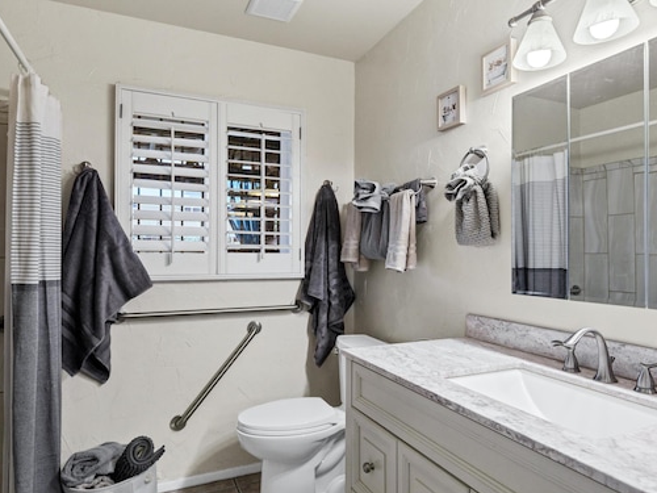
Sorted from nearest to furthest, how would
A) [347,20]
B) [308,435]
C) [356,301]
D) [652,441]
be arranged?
[652,441] → [308,435] → [347,20] → [356,301]

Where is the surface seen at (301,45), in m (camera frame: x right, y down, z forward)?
(-0.15, -1.13, 2.59)

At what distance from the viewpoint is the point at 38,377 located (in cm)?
180

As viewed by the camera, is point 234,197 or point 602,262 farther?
point 234,197

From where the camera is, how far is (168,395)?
7.66 ft

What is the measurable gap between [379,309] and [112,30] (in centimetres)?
197

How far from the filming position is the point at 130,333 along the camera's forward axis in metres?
2.27

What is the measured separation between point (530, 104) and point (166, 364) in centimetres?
204

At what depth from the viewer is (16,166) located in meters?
1.77

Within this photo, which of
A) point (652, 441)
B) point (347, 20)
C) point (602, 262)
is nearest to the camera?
point (652, 441)

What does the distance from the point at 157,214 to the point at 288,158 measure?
0.77 meters

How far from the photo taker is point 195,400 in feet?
7.78

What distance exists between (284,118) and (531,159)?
1463 mm

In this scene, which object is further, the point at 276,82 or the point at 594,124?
the point at 276,82

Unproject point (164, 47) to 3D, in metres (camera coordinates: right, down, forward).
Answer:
(-0.84, -1.02, 2.39)

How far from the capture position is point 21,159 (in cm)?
177

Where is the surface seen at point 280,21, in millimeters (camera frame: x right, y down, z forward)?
(-241, -1137, 2325)

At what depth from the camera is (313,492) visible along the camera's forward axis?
78.9 inches

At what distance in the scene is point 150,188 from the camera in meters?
2.27

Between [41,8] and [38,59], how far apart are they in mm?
240

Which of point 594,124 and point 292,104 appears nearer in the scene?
point 594,124

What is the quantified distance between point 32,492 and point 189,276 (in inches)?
42.2

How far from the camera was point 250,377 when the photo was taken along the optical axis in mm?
2492
